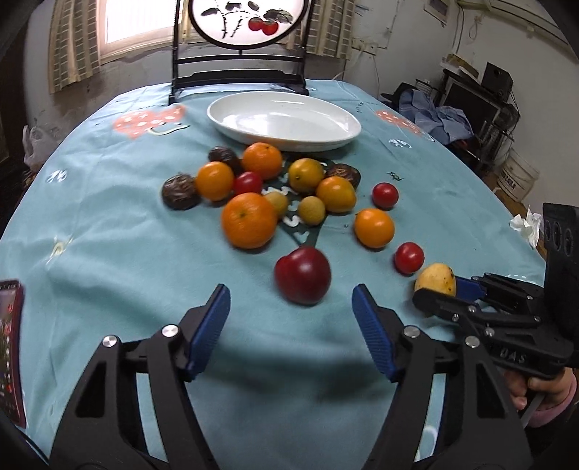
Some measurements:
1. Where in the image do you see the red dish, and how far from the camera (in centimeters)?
I don't see a red dish.
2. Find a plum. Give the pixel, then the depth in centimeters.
(302, 275), 13.9cm
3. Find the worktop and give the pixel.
(108, 231)
